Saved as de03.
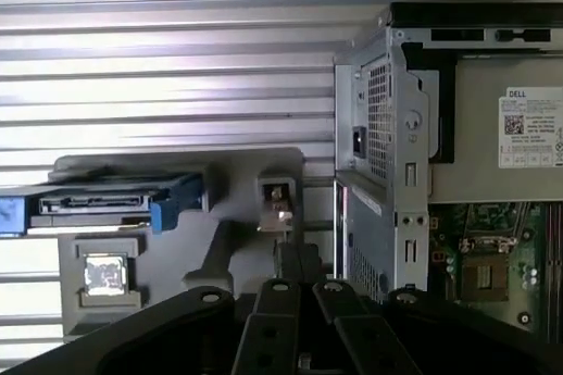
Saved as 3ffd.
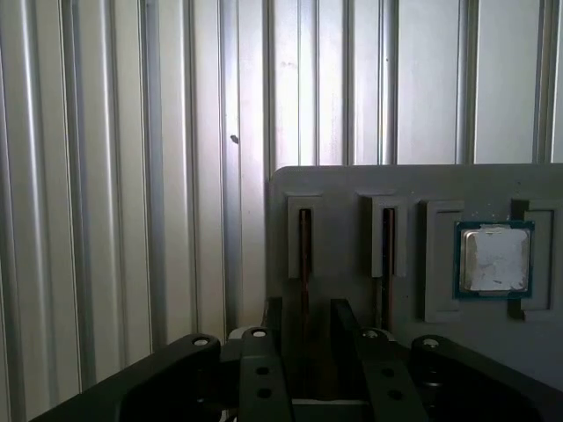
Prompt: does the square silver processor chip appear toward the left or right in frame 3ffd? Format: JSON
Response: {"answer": "right"}

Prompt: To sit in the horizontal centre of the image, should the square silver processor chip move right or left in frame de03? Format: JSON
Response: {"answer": "right"}

